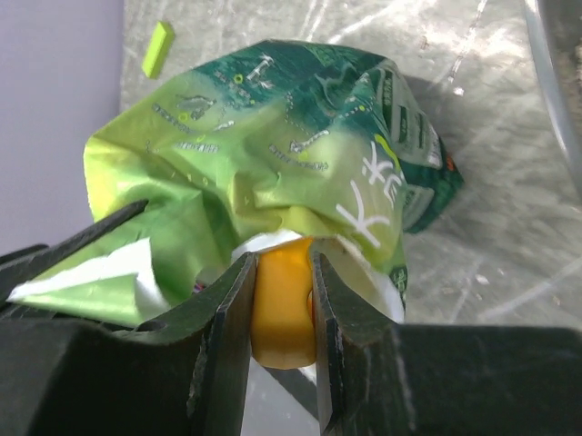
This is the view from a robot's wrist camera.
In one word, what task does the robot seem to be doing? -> Packing
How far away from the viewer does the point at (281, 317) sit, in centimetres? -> About 11.6 centimeters.
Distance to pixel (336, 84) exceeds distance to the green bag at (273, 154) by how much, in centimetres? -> About 3.4 centimeters.
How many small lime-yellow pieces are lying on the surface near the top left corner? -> There is one small lime-yellow piece.
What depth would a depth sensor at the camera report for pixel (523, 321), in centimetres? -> About 26.0 centimeters.
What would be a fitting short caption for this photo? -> Gripper holding orange object at green bag
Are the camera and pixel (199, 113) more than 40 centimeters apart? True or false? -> False.
